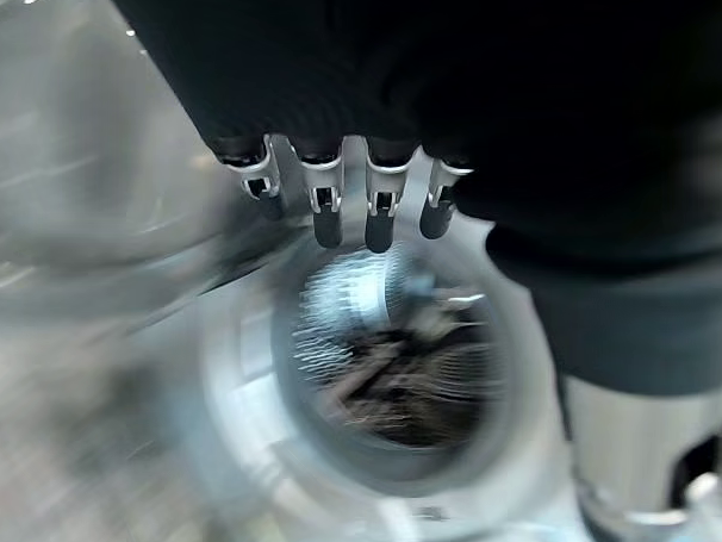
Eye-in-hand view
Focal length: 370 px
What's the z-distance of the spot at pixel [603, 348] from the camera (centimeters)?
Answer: 7.8 cm
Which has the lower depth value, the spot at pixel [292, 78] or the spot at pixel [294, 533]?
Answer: the spot at pixel [292, 78]
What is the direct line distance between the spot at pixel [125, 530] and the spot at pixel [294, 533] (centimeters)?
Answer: 22.3 cm
